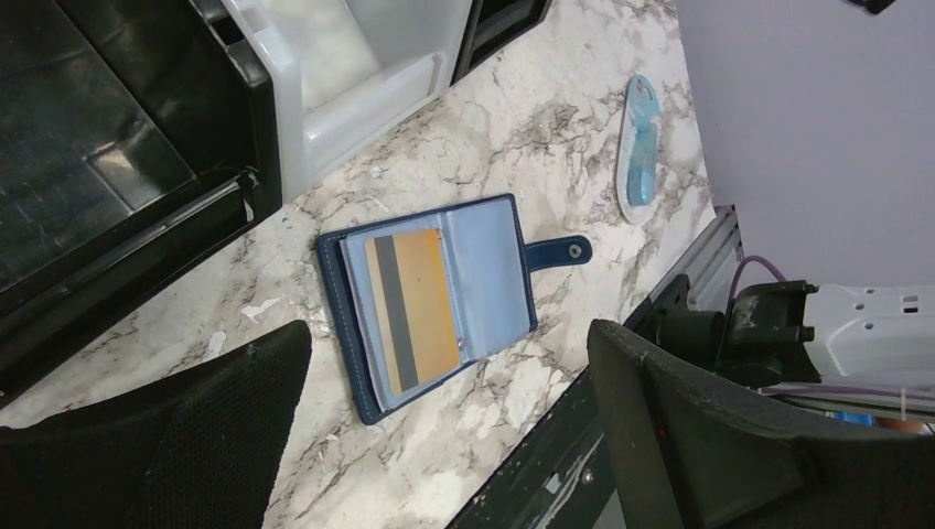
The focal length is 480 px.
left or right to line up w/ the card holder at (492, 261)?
Right.
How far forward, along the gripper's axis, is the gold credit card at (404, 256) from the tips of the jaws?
~3.8 inches.
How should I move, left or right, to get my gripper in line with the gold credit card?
Left.
